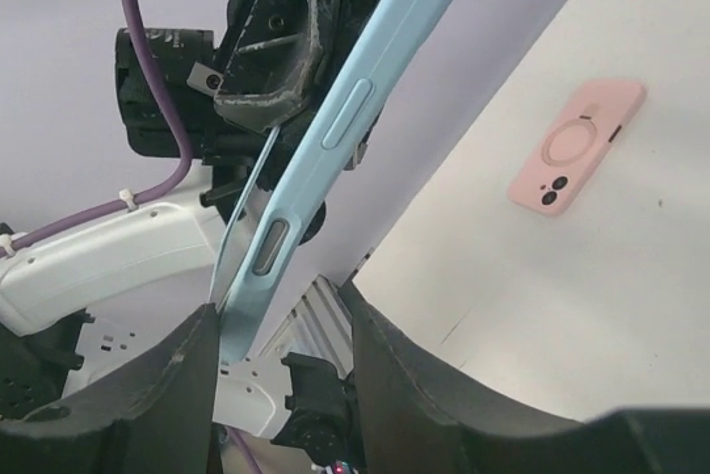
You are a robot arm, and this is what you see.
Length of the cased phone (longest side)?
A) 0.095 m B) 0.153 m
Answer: B
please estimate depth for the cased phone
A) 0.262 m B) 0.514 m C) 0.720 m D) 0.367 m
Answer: B
